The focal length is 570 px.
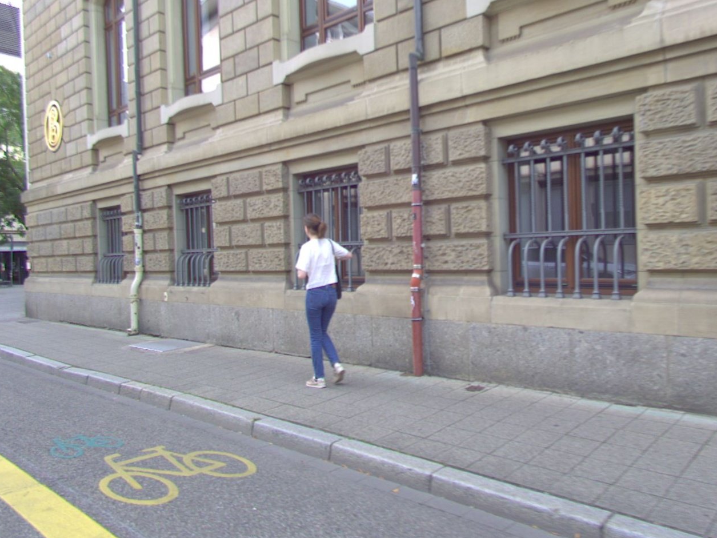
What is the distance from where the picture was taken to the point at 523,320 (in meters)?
5.49

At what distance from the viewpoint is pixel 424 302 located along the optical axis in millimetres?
6324

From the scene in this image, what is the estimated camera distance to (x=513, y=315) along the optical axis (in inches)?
218

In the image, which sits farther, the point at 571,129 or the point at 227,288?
the point at 227,288

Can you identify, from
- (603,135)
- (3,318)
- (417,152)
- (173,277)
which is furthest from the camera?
(3,318)

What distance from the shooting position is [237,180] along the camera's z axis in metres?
9.16

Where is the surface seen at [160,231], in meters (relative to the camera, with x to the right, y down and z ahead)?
(-3.66, -0.69, 11.15)

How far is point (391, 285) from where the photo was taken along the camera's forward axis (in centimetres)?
685

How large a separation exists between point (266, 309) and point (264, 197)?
1.60m

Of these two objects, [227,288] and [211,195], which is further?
[211,195]

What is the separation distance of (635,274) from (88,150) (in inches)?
488

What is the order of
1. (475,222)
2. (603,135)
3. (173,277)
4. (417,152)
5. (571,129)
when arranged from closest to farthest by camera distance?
(603,135) < (571,129) < (475,222) < (417,152) < (173,277)

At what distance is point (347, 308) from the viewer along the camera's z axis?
20.5 feet

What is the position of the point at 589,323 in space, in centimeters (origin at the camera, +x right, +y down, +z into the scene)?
(210, 49, 499)

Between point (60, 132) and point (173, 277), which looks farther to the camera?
point (60, 132)

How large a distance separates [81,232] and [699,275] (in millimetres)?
13049

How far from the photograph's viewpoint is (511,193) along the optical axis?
5.96 meters

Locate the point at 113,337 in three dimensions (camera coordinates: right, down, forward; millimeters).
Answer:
(-4651, 1266, 11605)

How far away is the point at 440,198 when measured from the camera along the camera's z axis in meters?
6.32

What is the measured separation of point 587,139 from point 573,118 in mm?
238

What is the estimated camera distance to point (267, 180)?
28.1 ft

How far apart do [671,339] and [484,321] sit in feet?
6.15

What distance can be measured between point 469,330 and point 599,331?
4.72 ft
